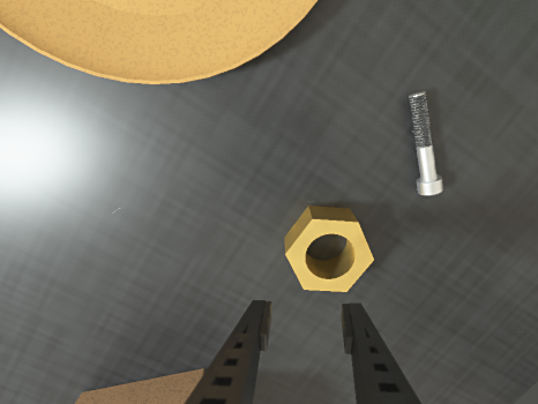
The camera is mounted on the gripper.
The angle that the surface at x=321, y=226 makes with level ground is 0°.
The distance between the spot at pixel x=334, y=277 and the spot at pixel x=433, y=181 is 6.8 centimetres.
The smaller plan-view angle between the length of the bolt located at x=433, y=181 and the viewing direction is 19°.
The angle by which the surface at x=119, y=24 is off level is 20°.
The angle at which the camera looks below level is 72°.
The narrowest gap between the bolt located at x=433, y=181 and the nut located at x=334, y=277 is 3.5 centimetres.
